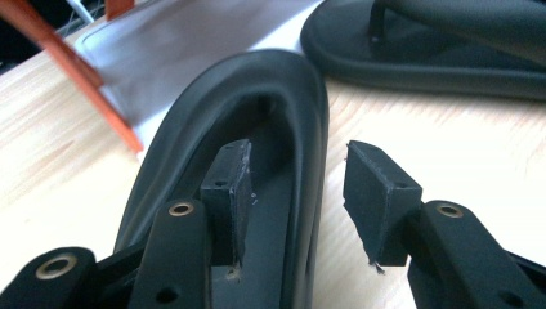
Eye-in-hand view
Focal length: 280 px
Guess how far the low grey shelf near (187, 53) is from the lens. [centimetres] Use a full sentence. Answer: The z-distance from the camera to the low grey shelf near (187, 53) is 27.4 cm.
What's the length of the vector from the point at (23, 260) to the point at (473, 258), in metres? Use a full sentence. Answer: A straight line from the point at (23, 260) to the point at (473, 258) would be 0.264 m long.
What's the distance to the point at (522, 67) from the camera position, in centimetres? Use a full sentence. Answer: The point at (522, 67) is at a depth of 17.4 cm.
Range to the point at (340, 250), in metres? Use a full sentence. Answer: The point at (340, 250) is at a depth of 0.157 m.
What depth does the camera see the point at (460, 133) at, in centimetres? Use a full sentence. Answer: The camera sees the point at (460, 133) at a depth of 18.1 cm.
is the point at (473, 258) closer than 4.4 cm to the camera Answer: No.
